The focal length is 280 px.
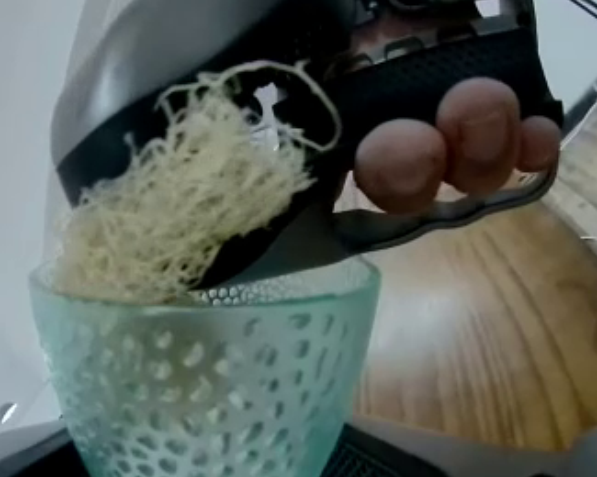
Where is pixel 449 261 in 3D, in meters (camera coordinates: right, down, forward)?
(0.218, 0.027, 0.409)

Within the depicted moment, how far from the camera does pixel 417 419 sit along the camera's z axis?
26.3cm

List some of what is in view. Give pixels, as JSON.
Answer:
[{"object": "pale green dimpled glass cup", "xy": [201, 408]}]

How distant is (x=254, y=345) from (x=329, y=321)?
0.013 meters

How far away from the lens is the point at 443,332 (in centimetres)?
32.6

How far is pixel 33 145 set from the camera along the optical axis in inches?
52.60

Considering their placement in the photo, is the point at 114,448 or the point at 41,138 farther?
the point at 41,138

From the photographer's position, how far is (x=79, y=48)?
44.90 inches

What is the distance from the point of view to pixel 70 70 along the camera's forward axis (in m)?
1.173

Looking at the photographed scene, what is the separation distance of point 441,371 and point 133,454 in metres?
0.332

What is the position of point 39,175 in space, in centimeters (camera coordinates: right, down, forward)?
(-183.2, -57.1, 146.0)

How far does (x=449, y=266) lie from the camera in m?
0.401

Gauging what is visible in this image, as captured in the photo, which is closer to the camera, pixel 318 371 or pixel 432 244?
pixel 318 371

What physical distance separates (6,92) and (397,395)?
8.075 feet

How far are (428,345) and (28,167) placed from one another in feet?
8.098

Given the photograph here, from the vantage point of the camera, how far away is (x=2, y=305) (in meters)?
2.372

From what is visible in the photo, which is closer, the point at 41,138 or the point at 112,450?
the point at 112,450

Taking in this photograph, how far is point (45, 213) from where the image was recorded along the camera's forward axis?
1.644 metres
